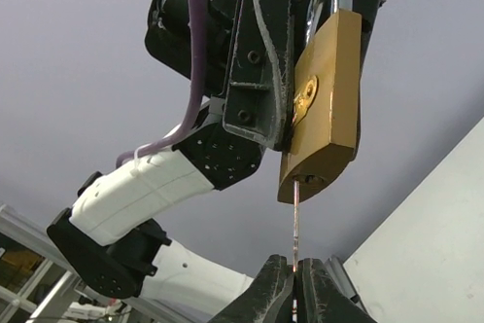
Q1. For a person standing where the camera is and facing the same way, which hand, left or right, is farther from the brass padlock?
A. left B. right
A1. A

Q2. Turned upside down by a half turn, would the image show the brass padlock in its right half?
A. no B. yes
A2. A

